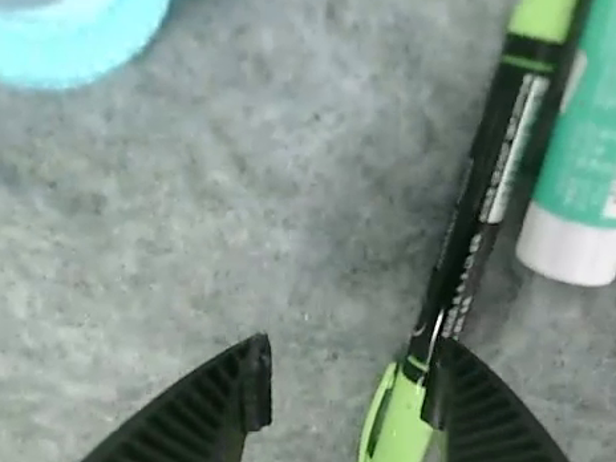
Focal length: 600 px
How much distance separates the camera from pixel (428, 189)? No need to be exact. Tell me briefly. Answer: Somewhere near 13 centimeters.
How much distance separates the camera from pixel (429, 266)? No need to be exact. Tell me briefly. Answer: Somewhere near 14 centimeters.
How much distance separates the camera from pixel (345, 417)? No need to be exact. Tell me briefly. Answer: Somewhere near 15 centimeters.
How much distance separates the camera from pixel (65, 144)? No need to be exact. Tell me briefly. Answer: Somewhere near 13 centimeters.
